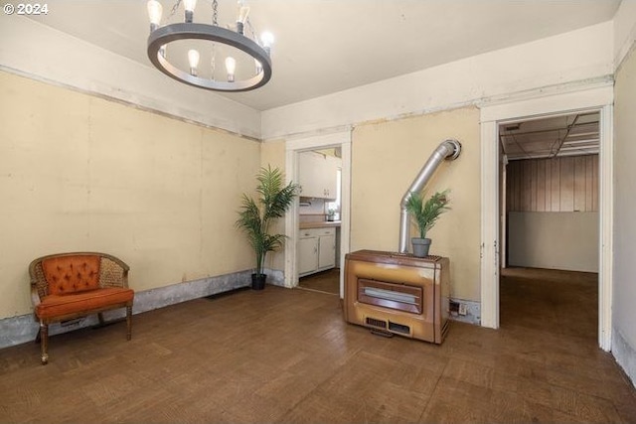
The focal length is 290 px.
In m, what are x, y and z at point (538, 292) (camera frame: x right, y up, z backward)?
(3.41, -1.25, -4.57)

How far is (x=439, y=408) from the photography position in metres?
1.80

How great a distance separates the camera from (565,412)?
5.78 feet

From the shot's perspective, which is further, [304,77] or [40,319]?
[304,77]

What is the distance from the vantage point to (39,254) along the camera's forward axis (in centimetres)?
276

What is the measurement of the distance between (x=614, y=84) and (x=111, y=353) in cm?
492

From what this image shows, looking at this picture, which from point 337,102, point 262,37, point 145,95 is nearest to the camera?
point 262,37

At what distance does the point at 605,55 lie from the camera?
2619 millimetres

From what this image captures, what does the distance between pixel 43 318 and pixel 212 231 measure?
2162mm

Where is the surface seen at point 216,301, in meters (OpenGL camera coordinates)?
(-1.38, -1.21, -3.98)

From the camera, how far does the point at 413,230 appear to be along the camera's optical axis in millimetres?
3500

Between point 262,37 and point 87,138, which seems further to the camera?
point 87,138

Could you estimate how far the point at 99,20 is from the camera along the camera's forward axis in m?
2.68

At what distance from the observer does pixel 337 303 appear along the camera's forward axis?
392 centimetres

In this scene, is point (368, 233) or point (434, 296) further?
point (368, 233)

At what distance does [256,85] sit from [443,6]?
5.52 ft

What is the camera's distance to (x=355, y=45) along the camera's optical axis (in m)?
3.02

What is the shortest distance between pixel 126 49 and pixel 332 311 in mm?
3726

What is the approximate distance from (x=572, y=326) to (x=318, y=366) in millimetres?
2831

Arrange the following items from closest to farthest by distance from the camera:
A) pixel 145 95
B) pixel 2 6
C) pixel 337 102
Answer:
1. pixel 2 6
2. pixel 145 95
3. pixel 337 102

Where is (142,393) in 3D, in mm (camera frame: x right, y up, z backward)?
(-1153, -1195, -1935)

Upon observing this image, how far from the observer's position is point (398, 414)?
5.70 feet

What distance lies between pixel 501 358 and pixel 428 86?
291cm
